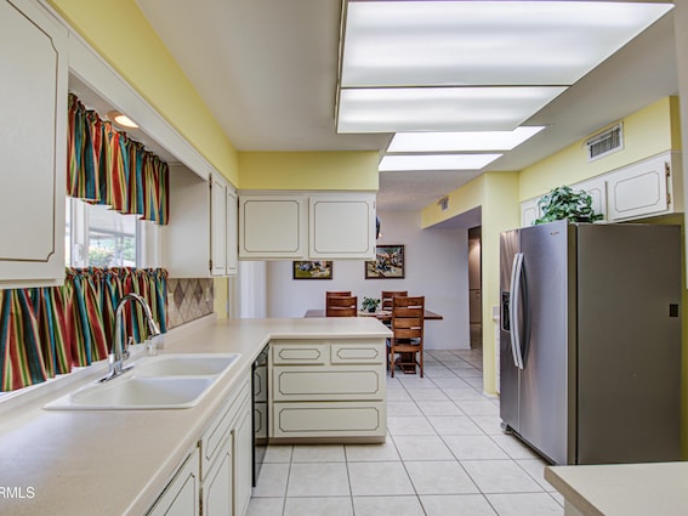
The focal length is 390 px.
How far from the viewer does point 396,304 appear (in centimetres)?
518

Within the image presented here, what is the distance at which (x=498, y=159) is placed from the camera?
3.83 m

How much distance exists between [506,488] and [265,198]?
2.89m

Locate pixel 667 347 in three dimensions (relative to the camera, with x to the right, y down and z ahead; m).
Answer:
(2.12, 0.59, 2.61)

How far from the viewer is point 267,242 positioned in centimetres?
359

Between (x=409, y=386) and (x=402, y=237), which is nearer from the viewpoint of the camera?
(x=409, y=386)

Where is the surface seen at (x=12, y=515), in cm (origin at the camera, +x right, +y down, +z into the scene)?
(-65, 51, 76)

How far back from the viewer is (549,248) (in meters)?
2.80

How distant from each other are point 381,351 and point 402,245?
408 centimetres

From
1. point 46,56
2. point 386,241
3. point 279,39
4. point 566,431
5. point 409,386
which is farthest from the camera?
point 386,241

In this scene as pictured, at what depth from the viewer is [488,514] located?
2.23 meters

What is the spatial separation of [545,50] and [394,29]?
668 millimetres

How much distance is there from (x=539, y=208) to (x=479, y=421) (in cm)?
204

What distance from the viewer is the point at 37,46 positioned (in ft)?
3.05

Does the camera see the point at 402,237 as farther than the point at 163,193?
Yes

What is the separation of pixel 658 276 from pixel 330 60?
2502mm

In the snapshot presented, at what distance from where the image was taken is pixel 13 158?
0.85 meters

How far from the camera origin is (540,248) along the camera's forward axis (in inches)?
114

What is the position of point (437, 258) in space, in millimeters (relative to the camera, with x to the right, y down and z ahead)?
(1653, -1, 6999)

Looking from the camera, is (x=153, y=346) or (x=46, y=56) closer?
(x=46, y=56)

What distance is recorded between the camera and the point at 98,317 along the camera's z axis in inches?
62.9

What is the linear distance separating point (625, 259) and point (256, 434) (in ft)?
8.73

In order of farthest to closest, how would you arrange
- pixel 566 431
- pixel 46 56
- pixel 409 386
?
pixel 409 386 > pixel 566 431 > pixel 46 56
